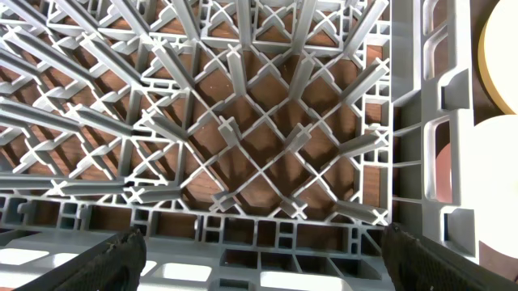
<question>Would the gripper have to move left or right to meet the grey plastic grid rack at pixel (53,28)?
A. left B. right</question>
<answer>A. left</answer>
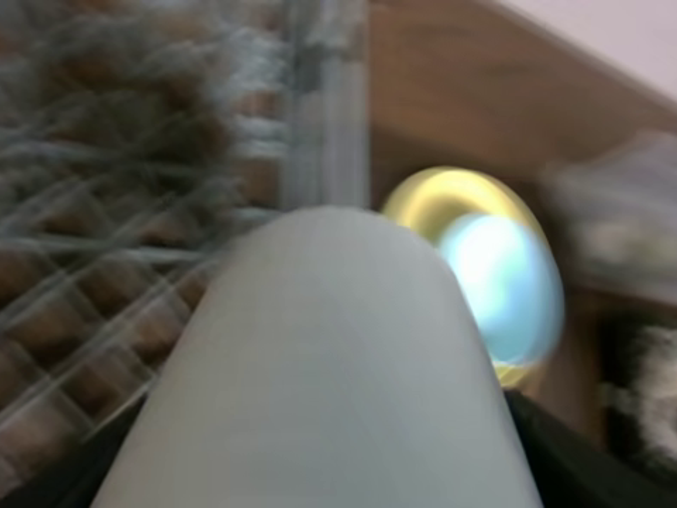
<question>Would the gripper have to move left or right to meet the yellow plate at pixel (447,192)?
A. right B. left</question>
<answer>A. right</answer>
